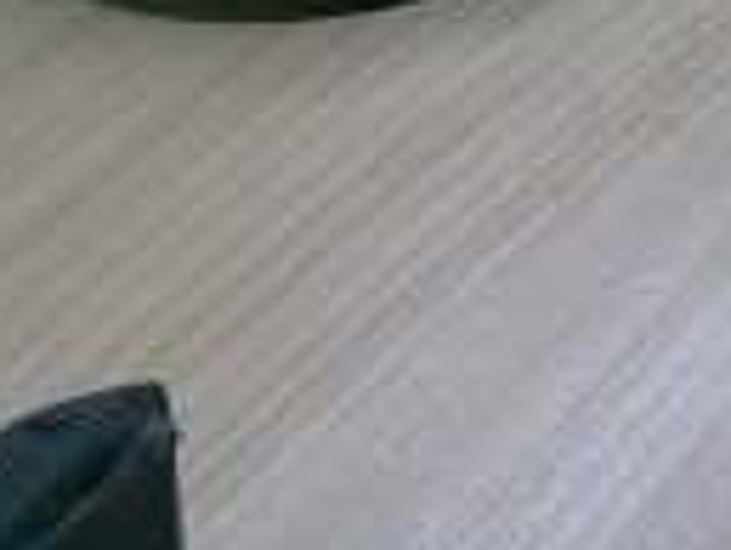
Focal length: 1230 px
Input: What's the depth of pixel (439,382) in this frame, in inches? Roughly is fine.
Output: It's about 6 in away.
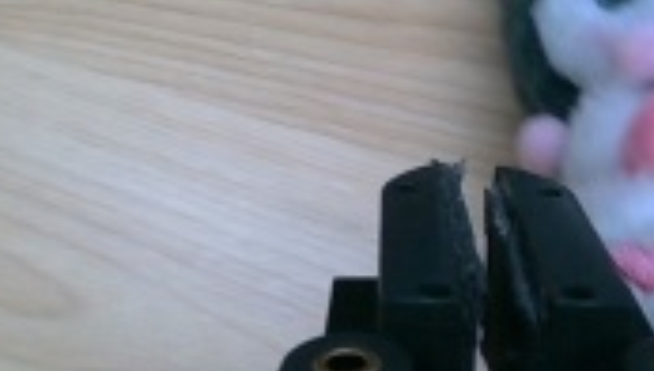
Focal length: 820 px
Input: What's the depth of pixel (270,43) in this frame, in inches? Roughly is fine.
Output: It's about 7 in away.
